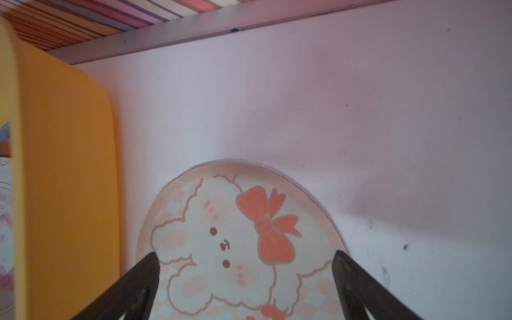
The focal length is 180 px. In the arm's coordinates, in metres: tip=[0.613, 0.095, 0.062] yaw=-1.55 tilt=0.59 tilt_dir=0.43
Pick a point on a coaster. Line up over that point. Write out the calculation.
Coaster: pixel (244, 240)
Going straight down, the gripper lands at: (263, 237)
Offset right in the picture ≈ -0.015 m
Offset up in the picture ≈ -0.004 m
Picture right, in the arm's axes = (cos(yaw), sin(yaw)) = (cos(-1.55), sin(-1.55)) = (0.021, -1.000)
Picture up, in the arm's axes = (-sin(yaw), cos(yaw)) = (1.000, 0.021)
Move = offset right · picture right + offset up · picture up = -0.015 · (0.021, -1.000) + (-0.004) · (1.000, 0.021) = (-0.004, 0.015) m
Goal = tip + move = (0.613, 0.095) + (-0.004, 0.015) = (0.609, 0.110) m
Distance to move = √((-0.004)² + 0.015²) = 0.016 m
Lined up before moving (within 0.02 m)? 0.016 < 0.02, so yes
